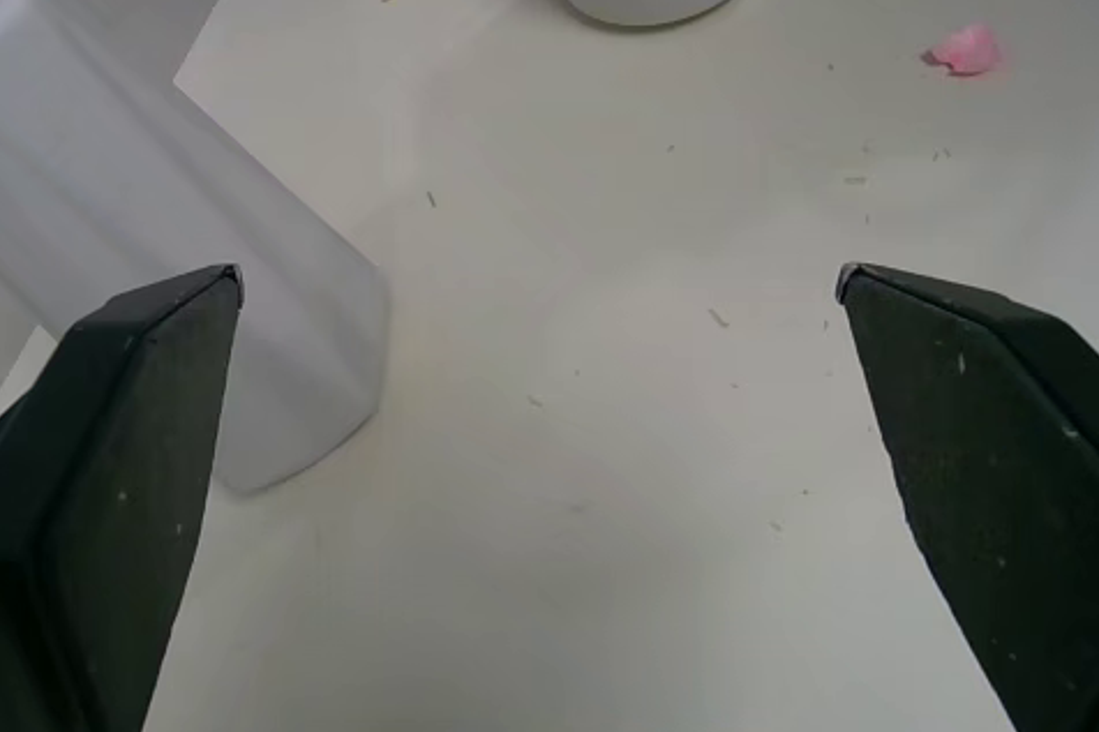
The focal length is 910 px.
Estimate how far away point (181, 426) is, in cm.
8.5
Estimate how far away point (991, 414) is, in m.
0.07
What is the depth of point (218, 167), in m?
0.21
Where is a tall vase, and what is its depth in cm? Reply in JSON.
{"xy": [91, 183], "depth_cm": 18.3}
